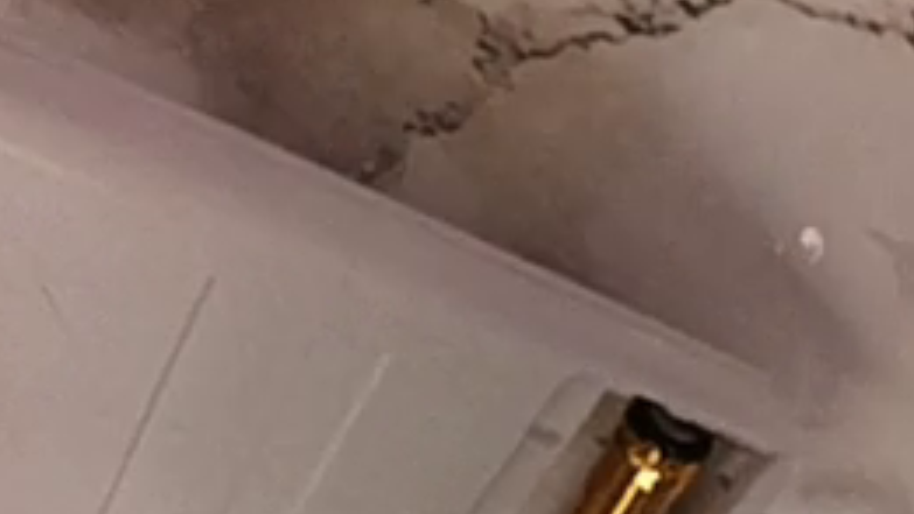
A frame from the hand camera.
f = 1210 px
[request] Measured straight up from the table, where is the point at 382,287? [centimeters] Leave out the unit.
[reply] 4.0
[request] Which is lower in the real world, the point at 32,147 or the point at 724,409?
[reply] point at 724,409
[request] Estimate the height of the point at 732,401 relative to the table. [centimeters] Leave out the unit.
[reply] 1.7
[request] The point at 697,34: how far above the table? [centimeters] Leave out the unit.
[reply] 0.0
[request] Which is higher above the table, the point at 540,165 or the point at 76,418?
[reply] point at 76,418
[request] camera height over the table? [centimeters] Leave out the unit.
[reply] 13.7
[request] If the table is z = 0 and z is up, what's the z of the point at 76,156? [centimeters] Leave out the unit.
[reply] 5.6
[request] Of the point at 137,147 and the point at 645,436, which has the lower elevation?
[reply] point at 645,436
